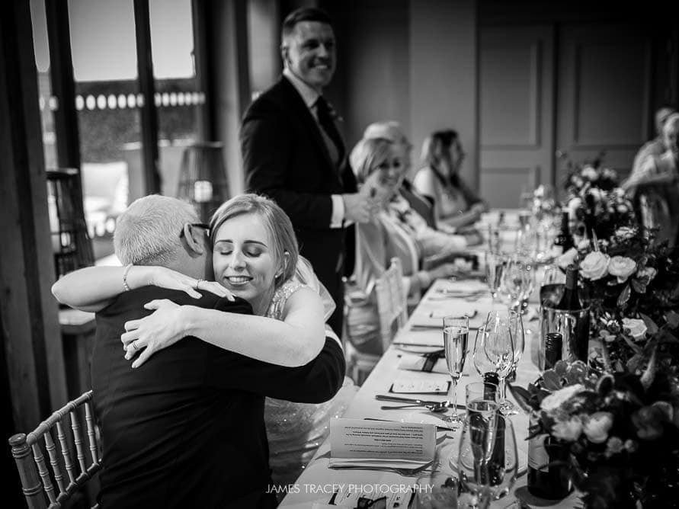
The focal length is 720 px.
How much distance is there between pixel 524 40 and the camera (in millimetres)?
8188

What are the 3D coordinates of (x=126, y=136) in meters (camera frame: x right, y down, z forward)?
(-1.24, -0.69, 4.24)

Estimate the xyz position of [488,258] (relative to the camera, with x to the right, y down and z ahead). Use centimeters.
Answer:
(54, 2, 263)

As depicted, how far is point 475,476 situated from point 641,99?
7.87m

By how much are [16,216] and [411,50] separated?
15.0 feet

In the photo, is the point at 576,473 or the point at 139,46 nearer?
the point at 576,473

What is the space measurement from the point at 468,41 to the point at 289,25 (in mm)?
3675

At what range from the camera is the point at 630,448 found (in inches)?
39.6

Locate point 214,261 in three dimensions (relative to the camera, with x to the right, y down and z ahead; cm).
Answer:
(-30, 2, 172)

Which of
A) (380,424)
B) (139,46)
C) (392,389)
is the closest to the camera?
(380,424)

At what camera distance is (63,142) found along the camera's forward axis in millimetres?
3597

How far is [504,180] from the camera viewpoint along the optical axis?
8456 mm

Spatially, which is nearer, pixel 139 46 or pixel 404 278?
pixel 404 278

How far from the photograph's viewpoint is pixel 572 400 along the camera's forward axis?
3.48 feet

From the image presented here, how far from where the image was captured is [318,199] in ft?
9.56

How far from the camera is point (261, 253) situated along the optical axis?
5.65 feet

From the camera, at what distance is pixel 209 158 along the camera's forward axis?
4470 mm

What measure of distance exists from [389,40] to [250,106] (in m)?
5.39

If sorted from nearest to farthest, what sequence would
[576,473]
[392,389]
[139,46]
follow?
[576,473]
[392,389]
[139,46]

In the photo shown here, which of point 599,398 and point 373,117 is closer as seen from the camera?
point 599,398

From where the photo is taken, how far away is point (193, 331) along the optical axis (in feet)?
4.50

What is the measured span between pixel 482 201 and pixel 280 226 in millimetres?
4269

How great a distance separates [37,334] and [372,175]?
180 cm
